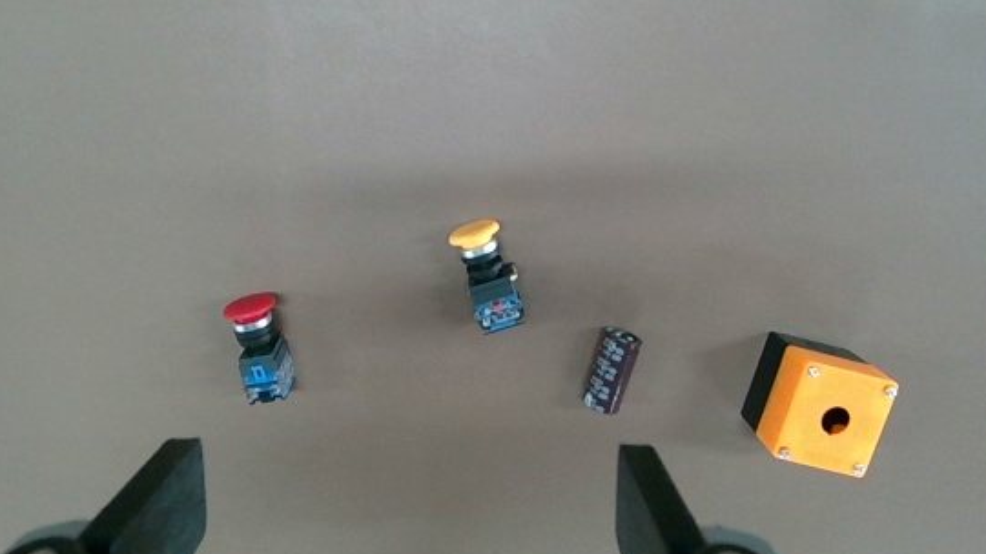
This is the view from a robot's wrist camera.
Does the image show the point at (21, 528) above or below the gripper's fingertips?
In the image, the point at (21, 528) is below the gripper's fingertips.

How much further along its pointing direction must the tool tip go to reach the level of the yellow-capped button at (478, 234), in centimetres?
I'd say 35.6 centimetres.

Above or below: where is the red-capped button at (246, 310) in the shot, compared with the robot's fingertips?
The red-capped button at (246, 310) appears above the robot's fingertips in the shot.

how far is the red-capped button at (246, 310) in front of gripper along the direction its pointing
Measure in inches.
14.2 inches.

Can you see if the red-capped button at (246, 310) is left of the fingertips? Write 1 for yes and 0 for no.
1

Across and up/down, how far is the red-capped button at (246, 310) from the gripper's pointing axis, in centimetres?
Shift 14.8 centimetres left and 6.1 centimetres down.

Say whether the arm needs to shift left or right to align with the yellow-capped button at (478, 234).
The answer is right.

